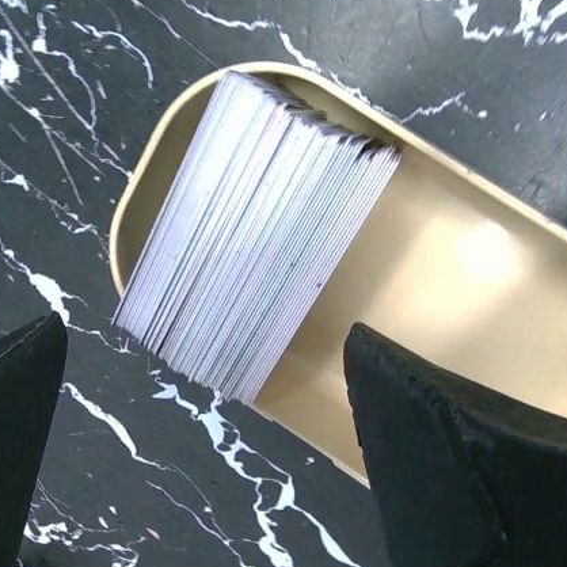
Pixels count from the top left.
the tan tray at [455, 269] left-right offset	right 8.8 centimetres
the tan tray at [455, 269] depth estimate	18.7 centimetres
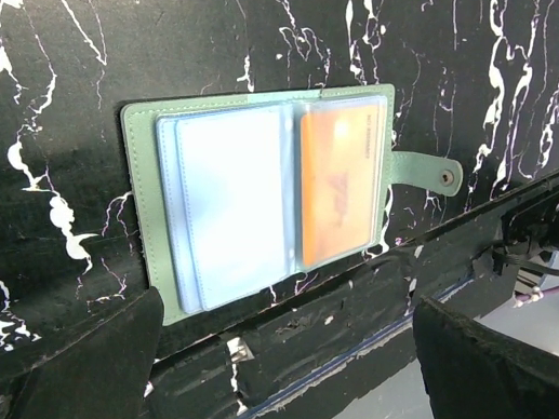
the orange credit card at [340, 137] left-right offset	right 2.8 centimetres
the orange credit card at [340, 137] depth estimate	22.9 centimetres
